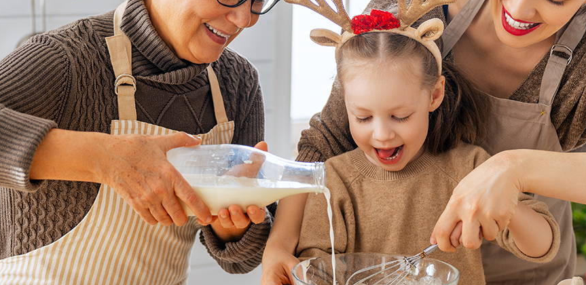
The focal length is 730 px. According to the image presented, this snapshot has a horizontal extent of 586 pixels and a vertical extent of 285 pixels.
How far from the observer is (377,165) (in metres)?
1.53

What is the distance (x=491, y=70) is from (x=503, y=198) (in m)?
0.48

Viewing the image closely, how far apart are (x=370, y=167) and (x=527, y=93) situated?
0.37 metres

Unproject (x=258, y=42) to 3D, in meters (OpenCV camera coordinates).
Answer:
(-0.15, -0.43, 3.09)

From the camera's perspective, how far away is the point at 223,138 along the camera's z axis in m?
1.60

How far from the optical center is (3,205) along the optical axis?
4.97 ft

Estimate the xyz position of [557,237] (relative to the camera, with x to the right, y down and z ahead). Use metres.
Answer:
(0.49, 0.18, 1.37)

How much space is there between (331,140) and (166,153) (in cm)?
49

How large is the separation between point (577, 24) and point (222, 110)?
78 cm

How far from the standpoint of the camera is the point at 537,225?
1.33m

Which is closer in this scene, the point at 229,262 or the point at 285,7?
the point at 229,262

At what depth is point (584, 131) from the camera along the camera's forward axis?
155 cm

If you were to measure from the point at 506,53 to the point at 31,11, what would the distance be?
6.08 feet

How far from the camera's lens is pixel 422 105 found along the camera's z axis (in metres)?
1.45

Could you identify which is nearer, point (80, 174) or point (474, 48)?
point (80, 174)

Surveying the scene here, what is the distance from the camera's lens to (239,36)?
10.1 feet

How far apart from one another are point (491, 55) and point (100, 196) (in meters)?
0.89

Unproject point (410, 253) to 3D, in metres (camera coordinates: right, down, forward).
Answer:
(0.24, 0.22, 1.49)

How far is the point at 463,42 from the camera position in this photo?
163 centimetres

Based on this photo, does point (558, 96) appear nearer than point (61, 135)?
No

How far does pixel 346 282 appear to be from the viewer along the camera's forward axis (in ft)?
4.36

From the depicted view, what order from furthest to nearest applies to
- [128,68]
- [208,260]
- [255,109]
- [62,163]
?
[208,260]
[255,109]
[128,68]
[62,163]

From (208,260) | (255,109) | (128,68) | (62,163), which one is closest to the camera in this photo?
(62,163)
